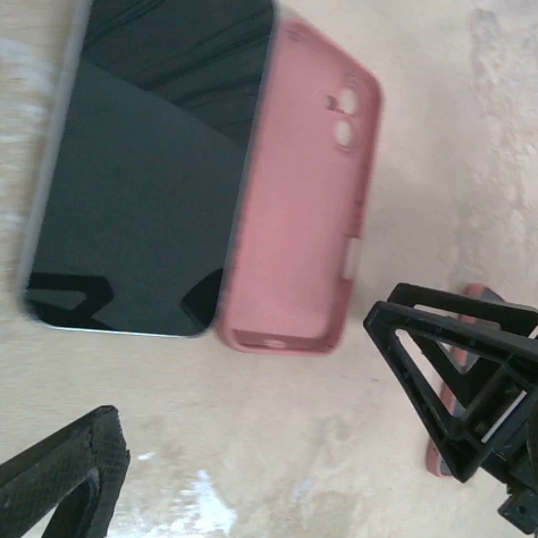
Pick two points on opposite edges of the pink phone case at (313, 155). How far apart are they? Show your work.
Real size ~ 15.5 cm
Endpoints: (276, 352), (334, 45)
Apparent size = sqrt((334 - 276)**2 + (352 - 45)**2) = 312 px
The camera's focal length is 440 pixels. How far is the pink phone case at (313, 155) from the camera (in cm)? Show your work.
Depth = focal length * real size / apparent size = 440 * 15.5 / 312 = 21.9 cm
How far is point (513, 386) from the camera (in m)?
0.172
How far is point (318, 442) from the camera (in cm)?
23.6
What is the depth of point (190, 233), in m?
0.167
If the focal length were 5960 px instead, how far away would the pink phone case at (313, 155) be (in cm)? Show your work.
Depth = focal length * real size / apparent size = 5960 * 15.5 / 312 = 296.1 cm
